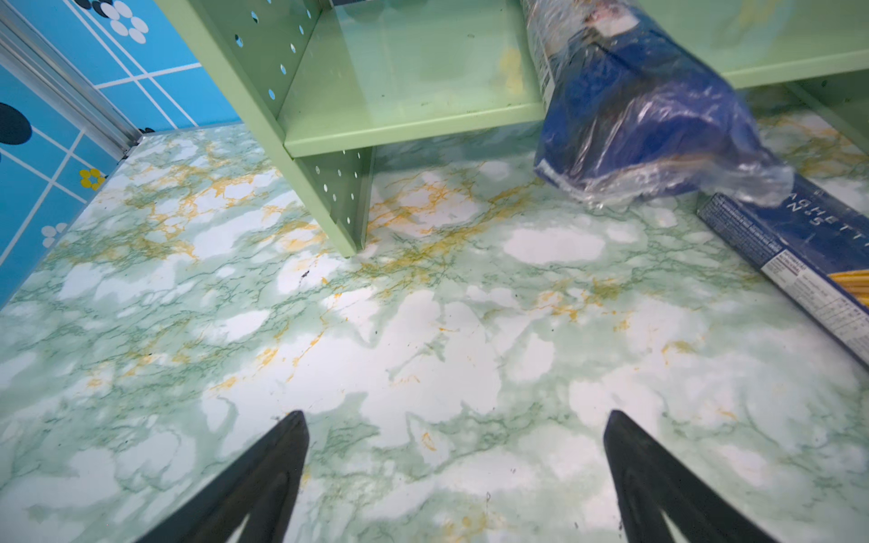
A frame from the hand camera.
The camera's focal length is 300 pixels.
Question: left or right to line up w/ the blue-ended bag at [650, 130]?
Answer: right

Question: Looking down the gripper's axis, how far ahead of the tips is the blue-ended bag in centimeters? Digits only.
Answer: 4.7

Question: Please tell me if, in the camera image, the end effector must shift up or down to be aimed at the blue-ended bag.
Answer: up

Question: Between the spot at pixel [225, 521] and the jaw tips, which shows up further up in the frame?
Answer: the jaw tips

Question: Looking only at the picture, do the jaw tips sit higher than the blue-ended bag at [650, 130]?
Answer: no

